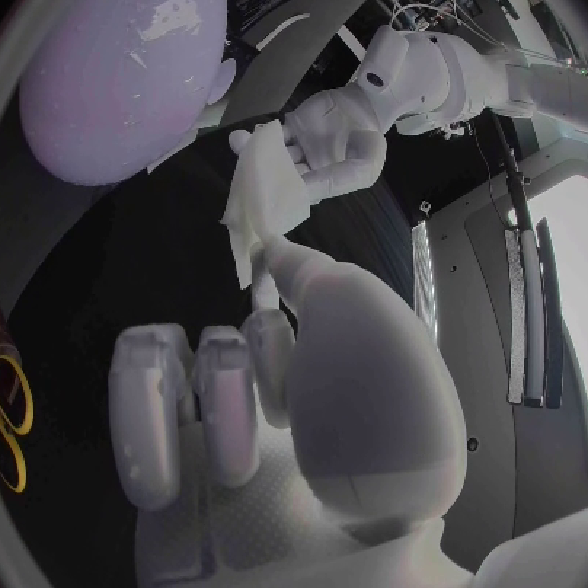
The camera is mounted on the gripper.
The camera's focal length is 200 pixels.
Query: How far from the camera would you say pixel (374, 243) is?
Result: 1.4 m
Query: what is distance of pixel (473, 329) to the camera
Result: 1.2 m
Query: Let me check the distance from pixel (430, 152) to pixel (460, 390).
Result: 2.2 m
